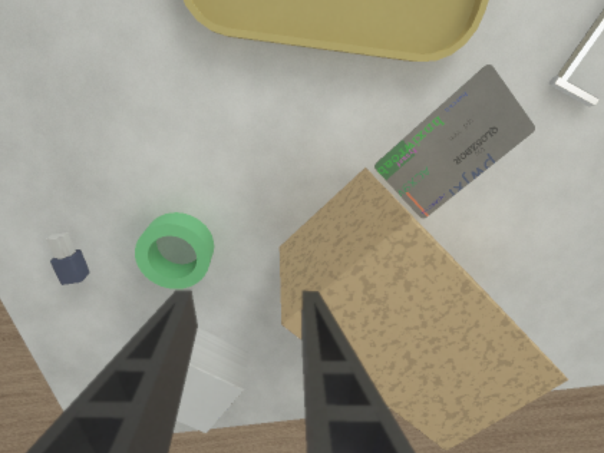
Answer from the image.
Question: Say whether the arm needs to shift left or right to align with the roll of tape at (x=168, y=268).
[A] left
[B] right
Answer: [A] left

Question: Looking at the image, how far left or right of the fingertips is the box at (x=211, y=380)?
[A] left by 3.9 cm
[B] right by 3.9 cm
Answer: [A] left by 3.9 cm

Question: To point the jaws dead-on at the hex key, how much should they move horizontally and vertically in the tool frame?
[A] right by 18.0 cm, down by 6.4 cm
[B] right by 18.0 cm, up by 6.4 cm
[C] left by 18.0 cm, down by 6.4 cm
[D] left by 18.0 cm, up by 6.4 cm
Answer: [B] right by 18.0 cm, up by 6.4 cm

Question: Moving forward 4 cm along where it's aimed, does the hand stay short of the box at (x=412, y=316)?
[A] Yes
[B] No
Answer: [A] Yes

